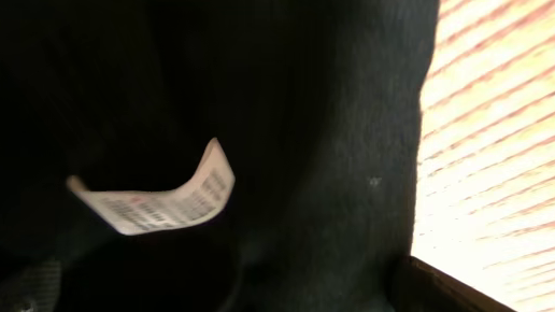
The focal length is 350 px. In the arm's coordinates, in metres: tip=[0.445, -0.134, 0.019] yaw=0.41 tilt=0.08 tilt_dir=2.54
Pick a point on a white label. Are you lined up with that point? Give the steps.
White label: at (139, 212)
Where the gripper would land: (228, 214)
Gap right in the picture ≈ -0.030 m
Gap up in the picture ≈ 0.001 m
Picture right, in the arm's axes = (cos(yaw), sin(yaw)) = (cos(0.41), sin(0.41)) = (0.917, 0.399)
Picture up, in the arm's axes = (-sin(yaw), cos(yaw)) = (-0.399, 0.917)
Move = gap right × picture right + gap up × picture up = -0.030 × (0.917, 0.399) + 0.001 × (-0.399, 0.917) = (-0.028, -0.011) m
Target = tip + move = (0.445, -0.134) + (-0.028, -0.011) = (0.417, -0.145) m
Length of the move = √((-0.028)² + (-0.011)²) = 0.030 m
Lined up (within 0.02 m)? 0.030 ≥ 0.02, so no
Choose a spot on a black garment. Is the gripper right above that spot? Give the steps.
Black garment: at (77, 61)
Where the gripper would land: (228, 214)
Gap right in the picture ≈ -0.045 m
Gap up in the picture ≈ 0.050 m
Picture right, in the arm's axes = (cos(yaw), sin(yaw)) = (cos(0.41), sin(0.41)) = (0.917, 0.399)
Picture up, in the arm's axes = (-sin(yaw), cos(yaw)) = (-0.399, 0.917)
Move = gap right × picture right + gap up × picture up = -0.045 × (0.917, 0.399) + 0.050 × (-0.399, 0.917) = (-0.061, 0.028) m
Target = tip + move = (0.445, -0.134) + (-0.061, 0.028) = (0.384, -0.106) m
Length of the move = √((-0.061)² + 0.028²) = 0.067 m
Lined up (within 0.02 m)? 0.067 ≥ 0.02, so no
